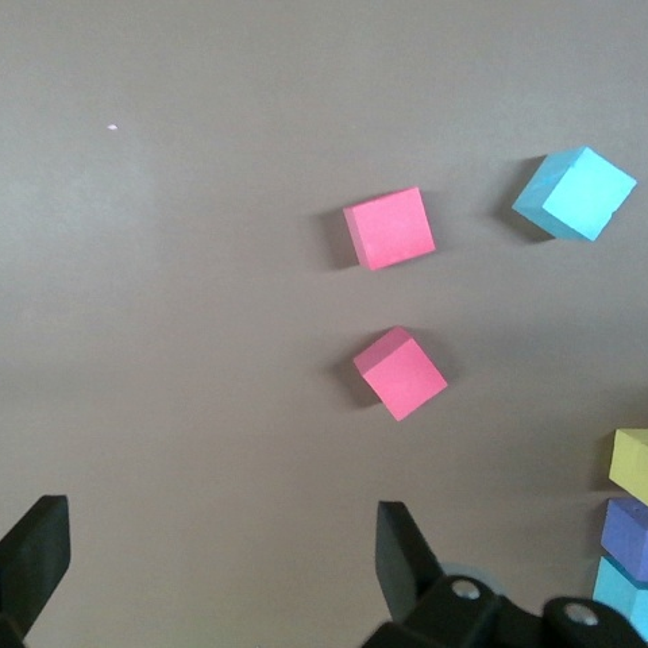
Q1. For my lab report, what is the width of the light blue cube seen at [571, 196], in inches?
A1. Around 3.2 in across.

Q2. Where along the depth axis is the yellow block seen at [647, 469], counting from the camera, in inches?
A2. About 20.4 in from the camera.

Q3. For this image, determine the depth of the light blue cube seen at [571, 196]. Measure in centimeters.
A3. That's 45.9 cm.

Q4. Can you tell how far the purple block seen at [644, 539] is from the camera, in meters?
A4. Around 0.529 m.

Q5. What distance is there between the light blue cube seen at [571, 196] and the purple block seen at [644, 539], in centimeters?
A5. Best guess: 35.9 cm.

